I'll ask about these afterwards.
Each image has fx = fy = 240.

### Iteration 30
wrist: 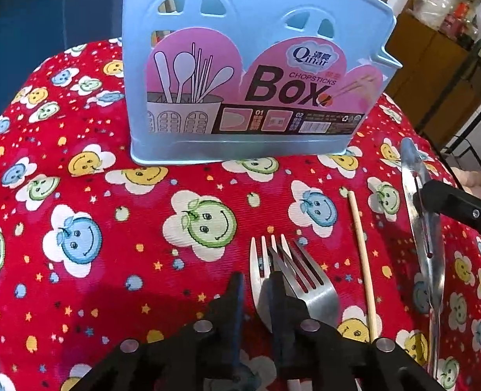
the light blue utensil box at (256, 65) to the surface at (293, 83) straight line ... 1.1 in
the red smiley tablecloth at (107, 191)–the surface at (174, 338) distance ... 3.6 in

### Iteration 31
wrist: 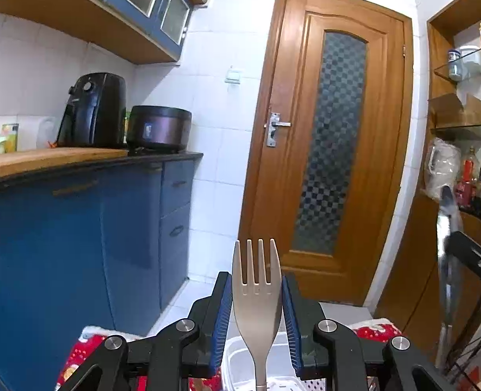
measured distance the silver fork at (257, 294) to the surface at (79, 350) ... 13.2 in
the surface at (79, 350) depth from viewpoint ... 9.6 in
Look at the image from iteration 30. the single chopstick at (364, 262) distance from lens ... 5.4 in
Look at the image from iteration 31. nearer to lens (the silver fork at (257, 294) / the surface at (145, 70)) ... the silver fork at (257, 294)
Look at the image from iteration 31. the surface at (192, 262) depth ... 57.1 in
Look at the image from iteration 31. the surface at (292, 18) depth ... 42.7 in
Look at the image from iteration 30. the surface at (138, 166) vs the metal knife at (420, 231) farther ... the surface at (138, 166)
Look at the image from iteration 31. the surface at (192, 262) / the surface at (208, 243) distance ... 6.9 in
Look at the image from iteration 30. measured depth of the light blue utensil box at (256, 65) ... 4.5 in
